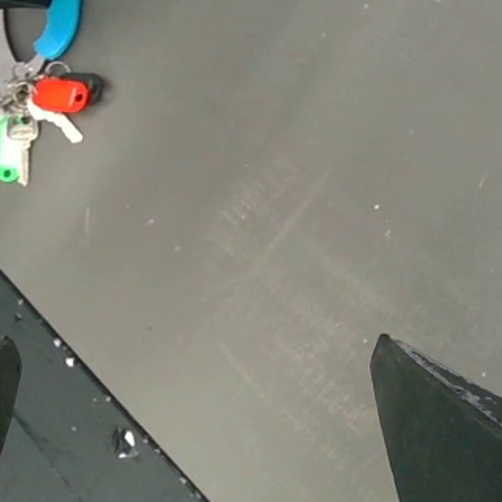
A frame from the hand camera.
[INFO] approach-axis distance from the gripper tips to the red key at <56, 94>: 28.5 cm.
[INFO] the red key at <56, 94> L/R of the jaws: Left.
